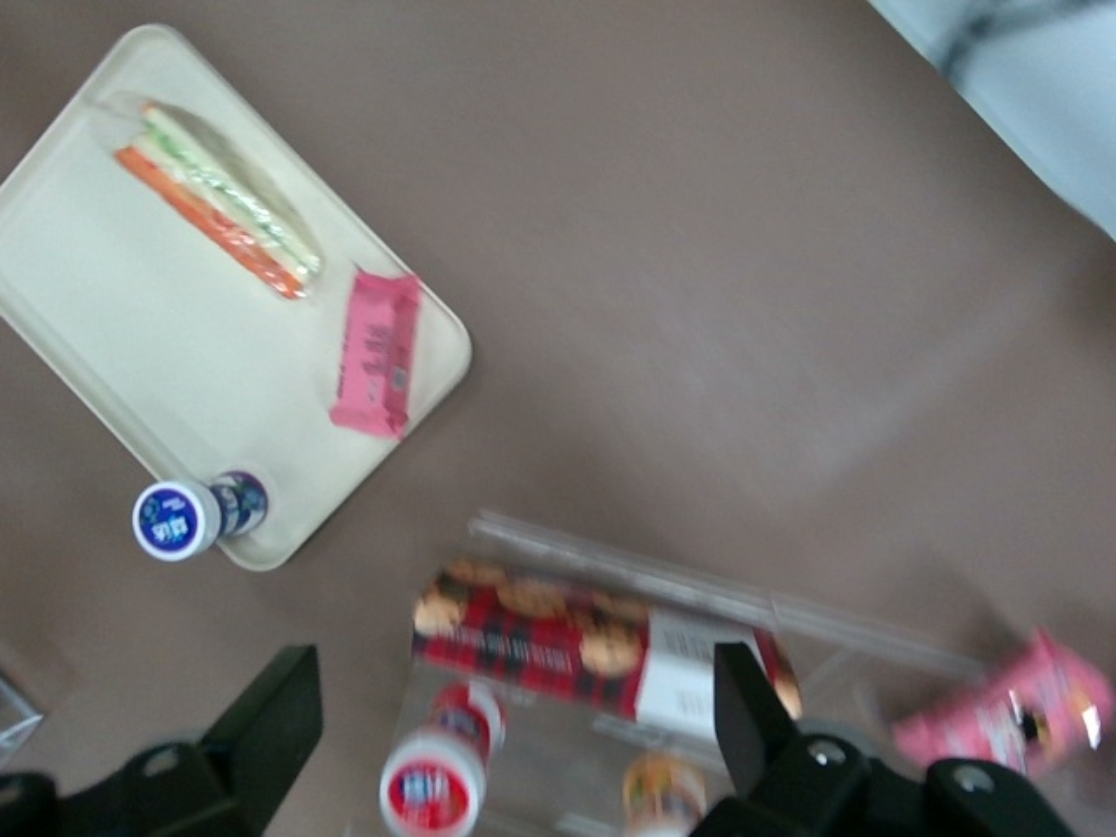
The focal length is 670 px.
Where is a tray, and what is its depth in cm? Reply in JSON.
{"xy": [105, 297], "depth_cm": 54.6}
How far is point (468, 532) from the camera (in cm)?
52.4
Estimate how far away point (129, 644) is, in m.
0.562
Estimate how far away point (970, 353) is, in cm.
47.9
